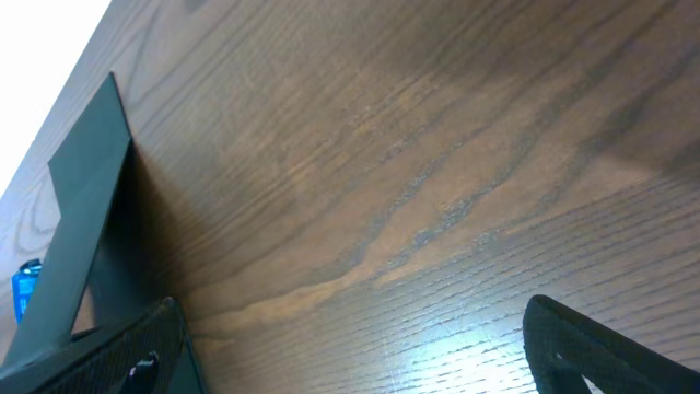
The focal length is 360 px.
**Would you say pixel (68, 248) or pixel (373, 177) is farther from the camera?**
pixel (68, 248)

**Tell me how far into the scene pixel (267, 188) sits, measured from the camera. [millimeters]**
246 mm

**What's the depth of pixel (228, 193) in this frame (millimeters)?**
268 mm

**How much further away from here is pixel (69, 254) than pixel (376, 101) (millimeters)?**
128 mm

